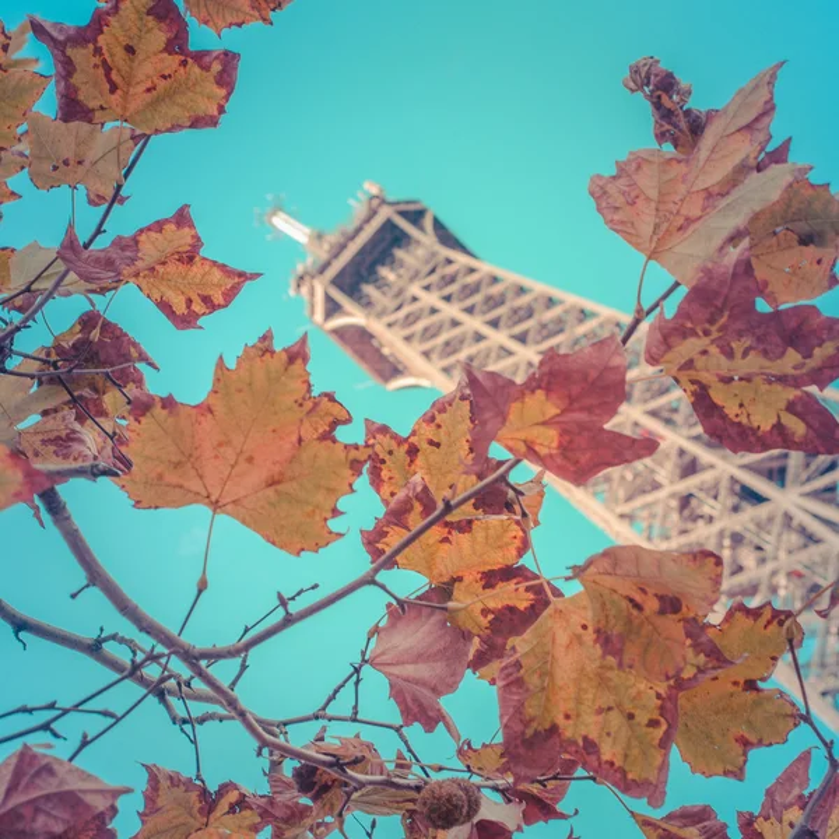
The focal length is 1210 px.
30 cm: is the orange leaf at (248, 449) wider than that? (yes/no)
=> no
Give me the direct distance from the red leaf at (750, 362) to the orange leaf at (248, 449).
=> 25.2 cm
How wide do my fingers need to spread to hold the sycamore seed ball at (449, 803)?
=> 3.2 cm
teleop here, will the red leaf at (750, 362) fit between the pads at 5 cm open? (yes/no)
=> no
